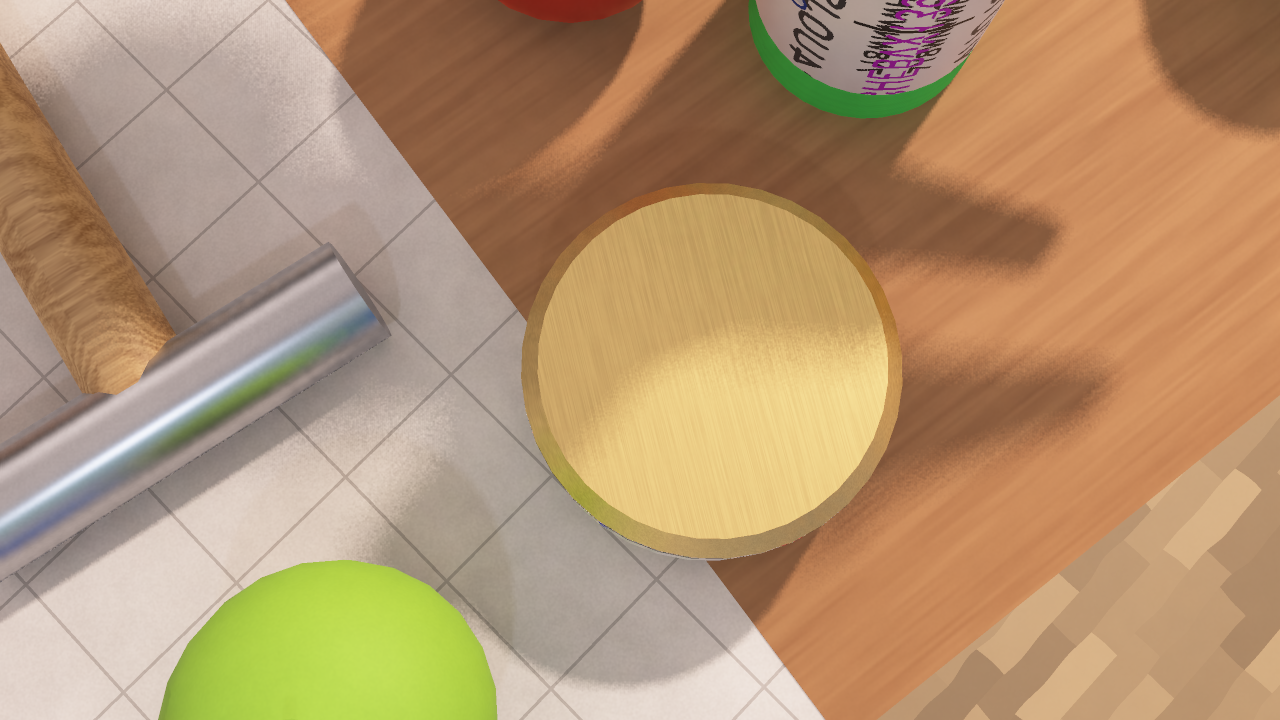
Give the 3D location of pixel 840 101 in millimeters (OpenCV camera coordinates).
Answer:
(51, -65, 295)

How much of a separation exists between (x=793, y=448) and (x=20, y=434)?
0.176 m

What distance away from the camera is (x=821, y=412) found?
9.97 inches

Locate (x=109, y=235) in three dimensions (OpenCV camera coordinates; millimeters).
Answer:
(-127, -30, 280)

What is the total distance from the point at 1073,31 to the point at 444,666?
226 mm

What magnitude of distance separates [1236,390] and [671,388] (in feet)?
0.480

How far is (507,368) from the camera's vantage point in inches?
11.44

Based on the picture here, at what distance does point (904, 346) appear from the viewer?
0.292 meters

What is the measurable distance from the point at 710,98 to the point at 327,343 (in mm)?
116

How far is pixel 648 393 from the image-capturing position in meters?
0.254

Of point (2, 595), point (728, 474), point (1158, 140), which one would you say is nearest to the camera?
point (728, 474)

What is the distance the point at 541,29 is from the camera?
0.307 metres

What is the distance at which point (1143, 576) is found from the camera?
898 mm

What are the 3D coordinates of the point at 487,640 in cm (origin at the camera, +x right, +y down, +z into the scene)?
(-3.6, 6.7, 27.8)

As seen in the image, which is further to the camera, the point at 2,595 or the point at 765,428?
the point at 2,595

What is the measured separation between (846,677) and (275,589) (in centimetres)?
13.3

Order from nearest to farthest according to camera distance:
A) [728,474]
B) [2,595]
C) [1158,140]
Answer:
[728,474] < [2,595] < [1158,140]

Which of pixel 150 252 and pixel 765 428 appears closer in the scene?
pixel 765 428

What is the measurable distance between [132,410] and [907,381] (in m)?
0.183

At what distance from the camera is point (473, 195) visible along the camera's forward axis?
299 millimetres

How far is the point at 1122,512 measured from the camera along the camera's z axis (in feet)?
0.933

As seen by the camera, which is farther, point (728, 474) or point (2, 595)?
point (2, 595)

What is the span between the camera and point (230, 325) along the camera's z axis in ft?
0.873
